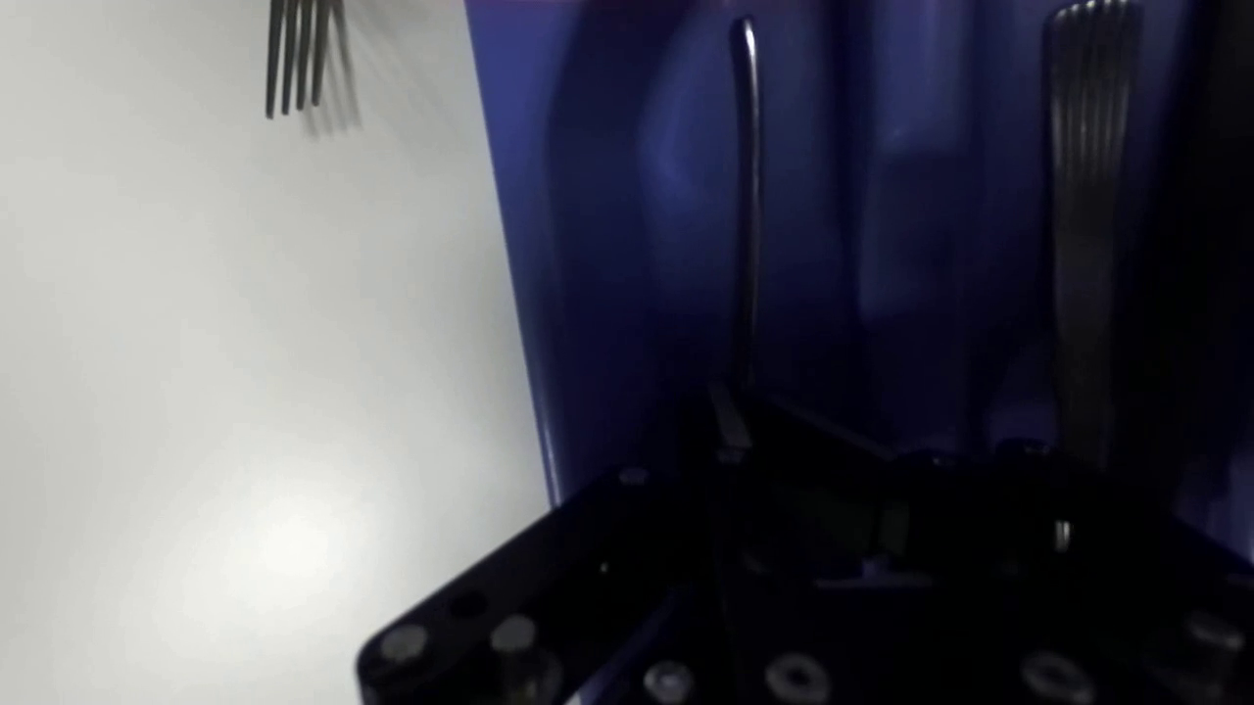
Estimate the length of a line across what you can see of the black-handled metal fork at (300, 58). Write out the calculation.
Physical size: about 1.6 cm
Edges: (267, 57), (325, 60)
Size in the image = sqrt((325 - 267)^2 + (60 - 57)^2) = 58 px
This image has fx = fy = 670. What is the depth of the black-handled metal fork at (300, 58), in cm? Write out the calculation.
Distance = focal length * physical size / size in the image = 670 * 1.6 / 58 = 18.5 cm
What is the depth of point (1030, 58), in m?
0.130
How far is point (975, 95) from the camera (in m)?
0.134
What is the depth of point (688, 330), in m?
0.170
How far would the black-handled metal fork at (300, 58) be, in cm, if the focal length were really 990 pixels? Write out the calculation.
Distance = focal length * physical size / size in the image = 990 * 1.6 / 58 = 27.3 cm
